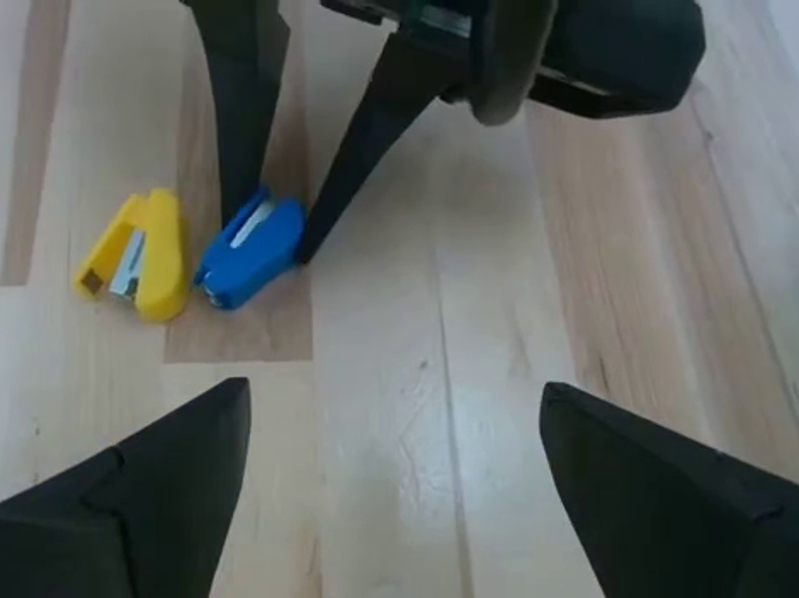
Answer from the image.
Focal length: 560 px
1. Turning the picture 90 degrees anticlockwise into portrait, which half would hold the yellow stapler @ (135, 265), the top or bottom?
Bottom
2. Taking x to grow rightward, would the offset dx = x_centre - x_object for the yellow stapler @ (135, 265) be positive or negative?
Positive
